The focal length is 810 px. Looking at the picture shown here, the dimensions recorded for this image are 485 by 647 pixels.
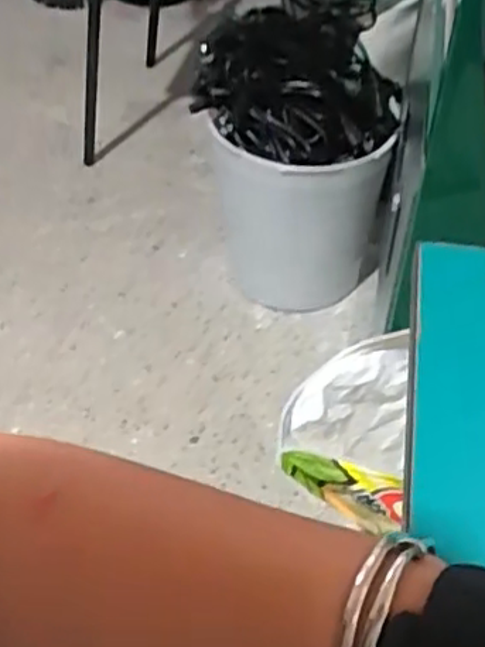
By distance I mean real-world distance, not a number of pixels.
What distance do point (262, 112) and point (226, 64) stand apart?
0.078 metres

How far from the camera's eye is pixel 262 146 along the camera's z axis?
3.992 feet

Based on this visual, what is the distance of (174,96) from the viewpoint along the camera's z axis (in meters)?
1.638

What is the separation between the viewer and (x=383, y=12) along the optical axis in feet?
4.320

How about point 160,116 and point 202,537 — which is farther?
point 160,116

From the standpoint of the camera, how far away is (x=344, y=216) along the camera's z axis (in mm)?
1258

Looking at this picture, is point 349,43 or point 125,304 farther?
point 125,304

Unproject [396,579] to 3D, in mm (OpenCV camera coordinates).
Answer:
(44, 73, 225)

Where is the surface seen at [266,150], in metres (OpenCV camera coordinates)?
(0.036, -0.250, 1.213)

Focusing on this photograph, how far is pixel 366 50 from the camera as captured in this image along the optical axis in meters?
1.244

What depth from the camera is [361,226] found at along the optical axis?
1285 millimetres

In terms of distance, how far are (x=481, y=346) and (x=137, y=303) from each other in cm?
95.4

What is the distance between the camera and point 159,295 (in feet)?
4.500

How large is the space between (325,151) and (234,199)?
0.520 feet

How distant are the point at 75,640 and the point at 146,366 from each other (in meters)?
1.062

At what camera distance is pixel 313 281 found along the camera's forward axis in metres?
1.403

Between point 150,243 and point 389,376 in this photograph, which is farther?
point 150,243

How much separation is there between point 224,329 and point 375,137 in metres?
0.385

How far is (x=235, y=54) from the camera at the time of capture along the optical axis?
1.135 metres

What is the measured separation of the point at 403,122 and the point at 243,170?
235 millimetres

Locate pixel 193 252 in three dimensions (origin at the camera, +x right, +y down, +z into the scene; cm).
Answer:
(-8.4, -12.1, 142.2)

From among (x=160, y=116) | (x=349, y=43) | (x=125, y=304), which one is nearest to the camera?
(x=349, y=43)

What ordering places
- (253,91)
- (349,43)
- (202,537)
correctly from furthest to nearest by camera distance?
(349,43), (253,91), (202,537)
